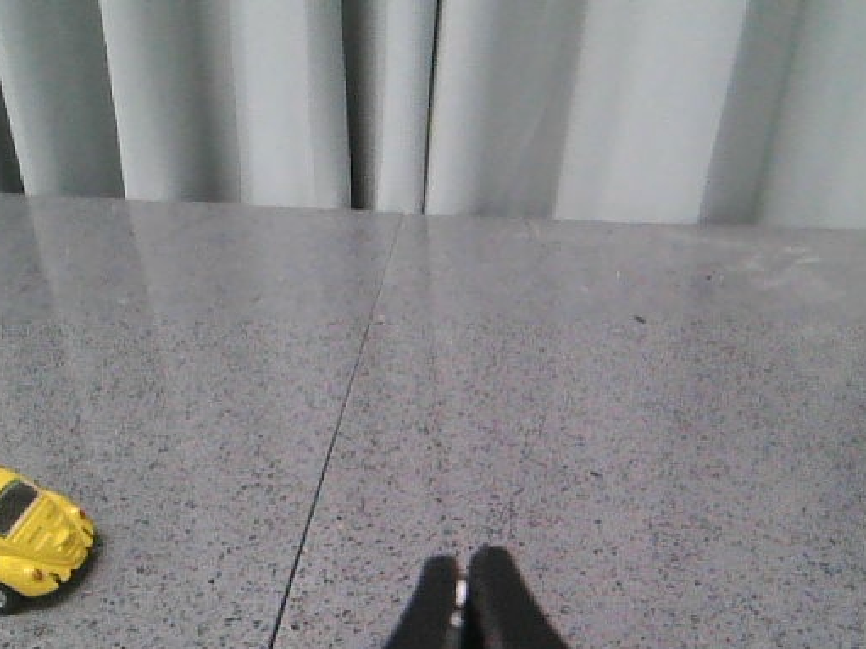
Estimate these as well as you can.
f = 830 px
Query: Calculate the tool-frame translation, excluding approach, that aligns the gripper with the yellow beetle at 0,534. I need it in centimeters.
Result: left 16.4 cm, down 7.9 cm
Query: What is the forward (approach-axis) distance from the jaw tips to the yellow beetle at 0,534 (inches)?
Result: about 6.2 in
